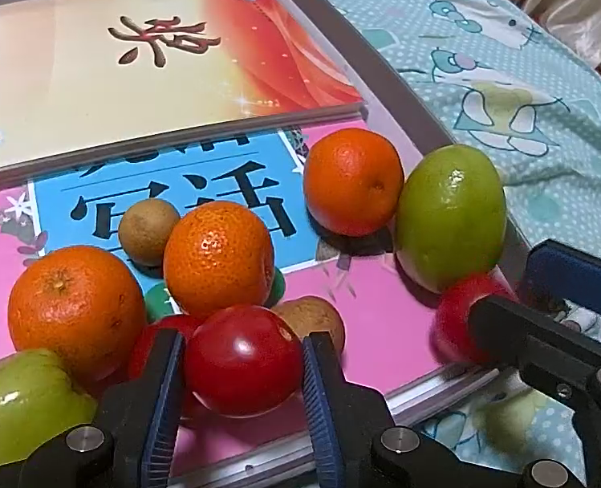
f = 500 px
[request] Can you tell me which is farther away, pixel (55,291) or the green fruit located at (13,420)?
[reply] pixel (55,291)
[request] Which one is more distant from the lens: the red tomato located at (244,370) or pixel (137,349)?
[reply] pixel (137,349)
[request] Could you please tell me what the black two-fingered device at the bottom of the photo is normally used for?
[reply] Gripping and picking up objects
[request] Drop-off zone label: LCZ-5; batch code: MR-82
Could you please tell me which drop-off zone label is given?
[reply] LCZ-5
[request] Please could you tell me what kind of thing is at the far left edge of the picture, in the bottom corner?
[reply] A green fruit
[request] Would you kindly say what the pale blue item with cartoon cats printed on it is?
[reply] It is a piece of patterned fabric, like a sheet or bedspread.
